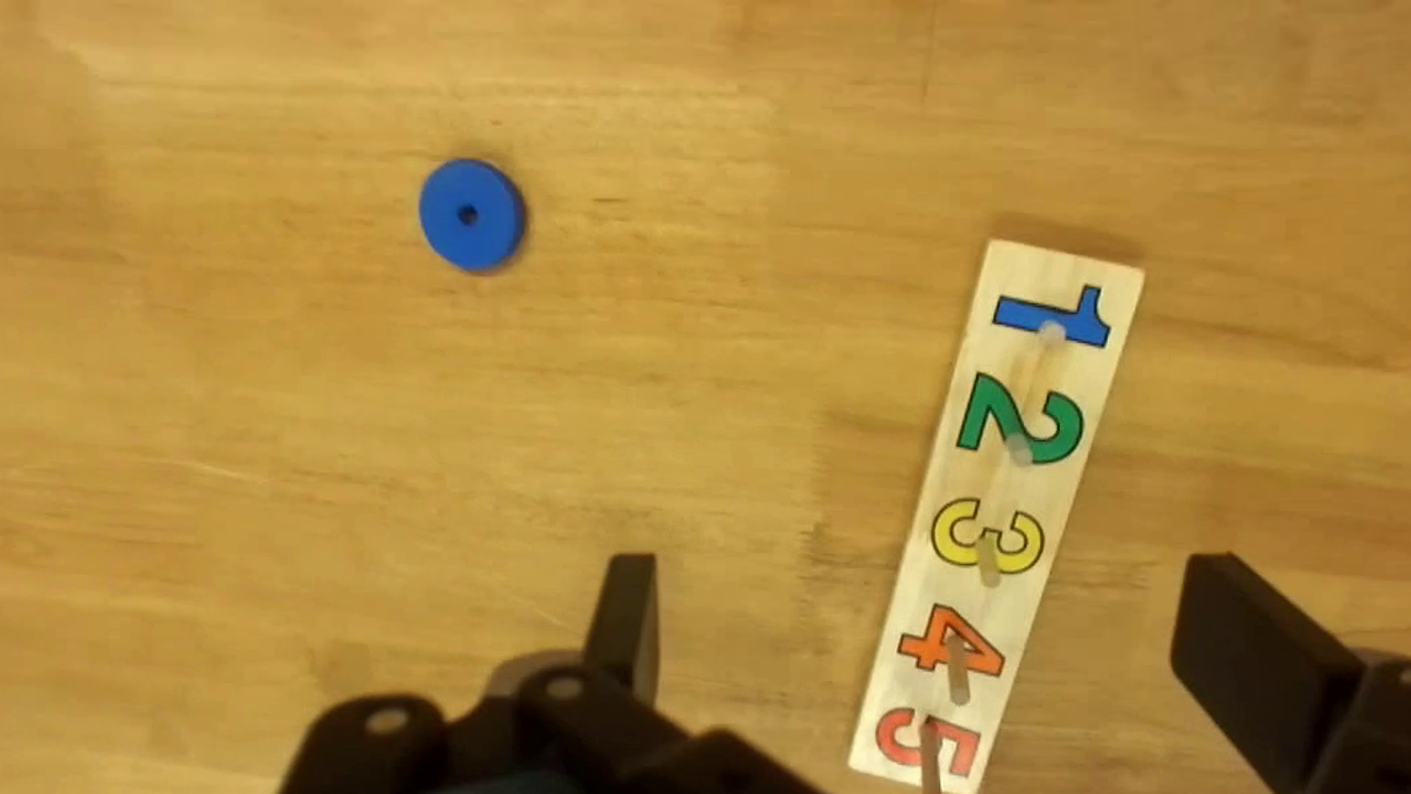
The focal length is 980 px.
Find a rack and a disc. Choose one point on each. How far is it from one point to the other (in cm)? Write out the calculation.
Rack: at (1000, 484), depth: about 36.3 cm
Disc: at (471, 232), depth: about 36.1 cm
Gap in the image plane: about 21.7 cm
Depth gap = 36.3 - 36.1 = 0.2 cm
Straight-line distance = sqrt(gap in the image plane^2 + depth gap^2) = sqrt(21.7^2 + 0.2^2) = 21.7 cm
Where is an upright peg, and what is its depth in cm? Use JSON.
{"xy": [959, 672], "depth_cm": 38.8}
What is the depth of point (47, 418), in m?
0.416
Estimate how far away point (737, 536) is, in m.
0.388
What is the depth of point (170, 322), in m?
0.394
